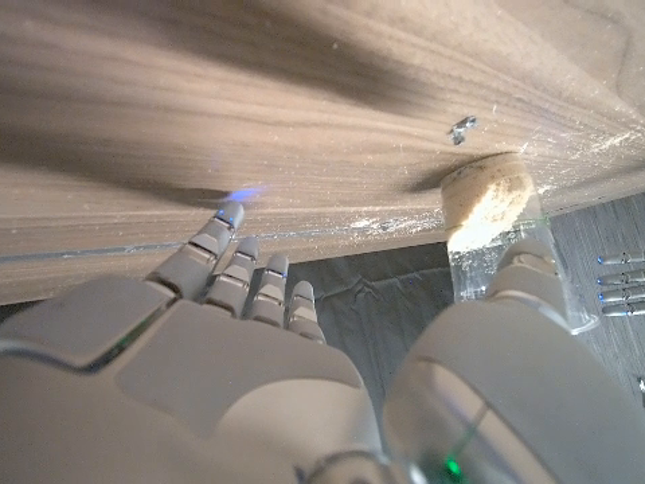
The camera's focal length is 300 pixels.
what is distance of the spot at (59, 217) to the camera 15.6 centimeters.
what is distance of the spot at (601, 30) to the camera 12.0 centimeters.
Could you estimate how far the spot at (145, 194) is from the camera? 15.5 centimeters.
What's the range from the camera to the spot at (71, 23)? 6.4 centimeters.
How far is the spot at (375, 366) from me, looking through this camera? 71.0 centimeters.
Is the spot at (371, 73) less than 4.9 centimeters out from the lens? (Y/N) N.
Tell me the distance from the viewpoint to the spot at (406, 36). 9.7 centimeters.
